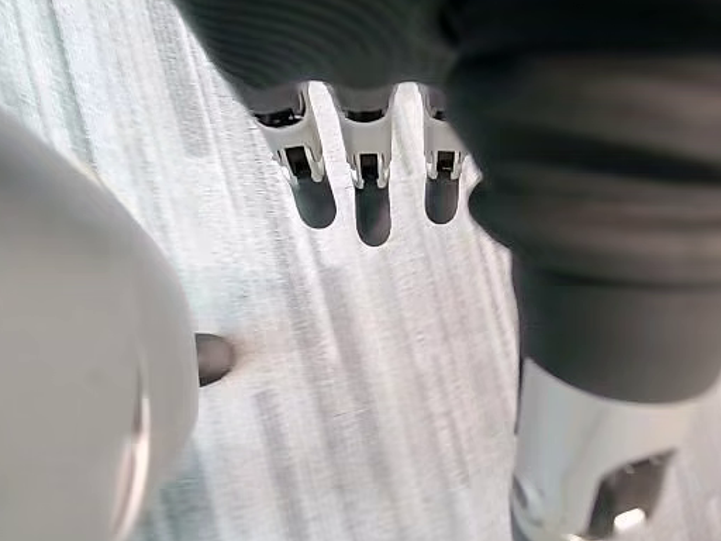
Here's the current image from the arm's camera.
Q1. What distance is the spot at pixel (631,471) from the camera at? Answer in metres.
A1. 0.055 m.

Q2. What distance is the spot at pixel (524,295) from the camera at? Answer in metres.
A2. 0.063 m.

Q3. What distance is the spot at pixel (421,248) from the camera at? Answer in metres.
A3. 0.645 m.

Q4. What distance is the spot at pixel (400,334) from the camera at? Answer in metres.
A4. 0.609 m.

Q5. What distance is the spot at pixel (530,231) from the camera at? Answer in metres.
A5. 0.056 m.

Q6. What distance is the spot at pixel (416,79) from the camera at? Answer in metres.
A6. 0.075 m.

